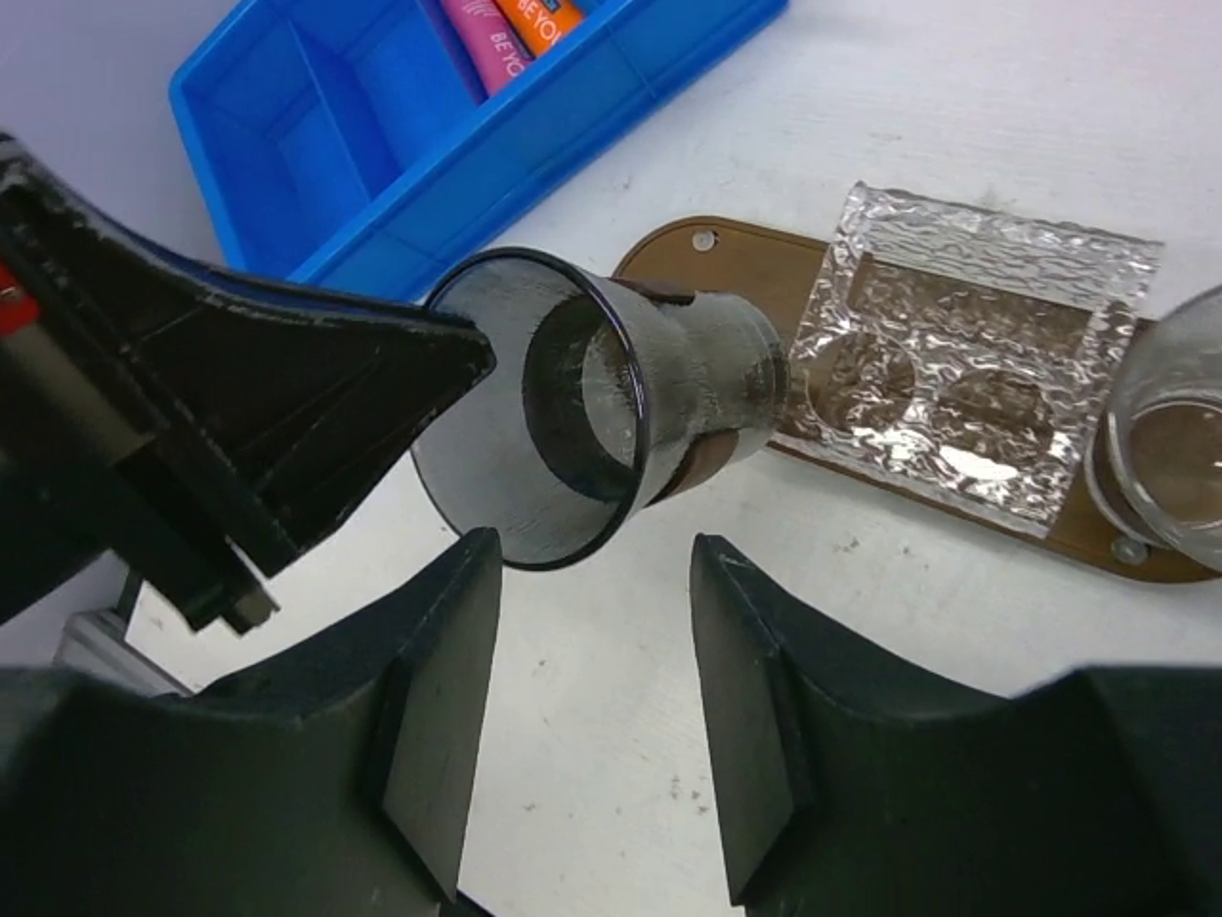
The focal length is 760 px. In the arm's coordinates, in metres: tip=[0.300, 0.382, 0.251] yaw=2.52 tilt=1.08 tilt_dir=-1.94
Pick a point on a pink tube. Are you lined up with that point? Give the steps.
Pink tube: at (499, 56)
Where the gripper would land if lowered straight down: (814, 563)
Error right in the picture: about -0.162 m
Error up in the picture: about 0.298 m
Picture right, in the arm's axes = (cos(yaw), sin(yaw)) = (cos(2.52), sin(2.52)) = (-0.813, 0.582)
Picture up, in the arm's axes = (-sin(yaw), cos(yaw)) = (-0.582, -0.813)
Move = error right * picture right + error up * picture up = -0.162 * (-0.813, 0.582) + 0.298 * (-0.582, -0.813) = (-0.042, -0.337) m
Goal = tip + move = (0.300, 0.382) + (-0.042, -0.337) = (0.258, 0.045) m
Distance to move = sqrt((-0.042)^2 + (-0.337)^2) = 0.340 m
Lined up (within 0.02 m)? 0.340 >= 0.02, so no
